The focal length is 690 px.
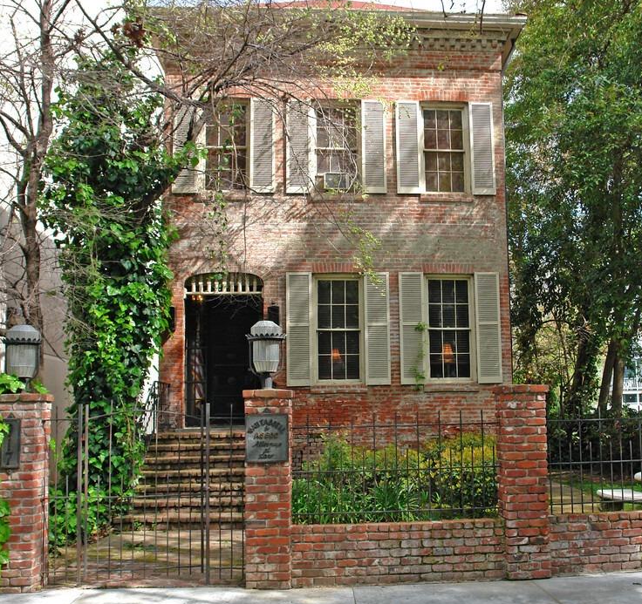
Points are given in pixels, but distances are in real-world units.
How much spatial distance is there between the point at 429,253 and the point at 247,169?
363 cm

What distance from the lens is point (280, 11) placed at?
10.7 m

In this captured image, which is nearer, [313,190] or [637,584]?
[637,584]

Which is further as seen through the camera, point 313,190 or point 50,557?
point 313,190

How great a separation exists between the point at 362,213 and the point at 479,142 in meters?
2.58

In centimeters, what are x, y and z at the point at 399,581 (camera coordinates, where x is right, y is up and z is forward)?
(75, -265, 648)

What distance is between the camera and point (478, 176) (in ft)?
41.8

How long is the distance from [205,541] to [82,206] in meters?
4.52

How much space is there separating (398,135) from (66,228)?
6344 millimetres

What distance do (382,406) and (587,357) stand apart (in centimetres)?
575

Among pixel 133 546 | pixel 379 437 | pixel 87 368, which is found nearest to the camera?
pixel 133 546

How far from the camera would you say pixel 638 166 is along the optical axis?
11.1m

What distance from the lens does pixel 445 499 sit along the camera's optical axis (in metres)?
7.11

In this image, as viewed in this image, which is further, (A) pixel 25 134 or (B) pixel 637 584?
(A) pixel 25 134

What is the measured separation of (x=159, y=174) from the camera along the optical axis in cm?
960

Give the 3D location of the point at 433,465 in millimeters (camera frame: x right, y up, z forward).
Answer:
(1137, -1663, 6961)

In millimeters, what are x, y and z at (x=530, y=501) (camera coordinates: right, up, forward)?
(1989, -1894, 6480)

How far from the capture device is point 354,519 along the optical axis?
264 inches

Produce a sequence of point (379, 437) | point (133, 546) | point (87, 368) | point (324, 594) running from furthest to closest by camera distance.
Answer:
point (379, 437) → point (87, 368) → point (133, 546) → point (324, 594)

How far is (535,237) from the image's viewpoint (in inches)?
579

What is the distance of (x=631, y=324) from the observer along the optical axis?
11607mm

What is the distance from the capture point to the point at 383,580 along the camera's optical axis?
646 centimetres

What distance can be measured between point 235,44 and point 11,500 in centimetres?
662
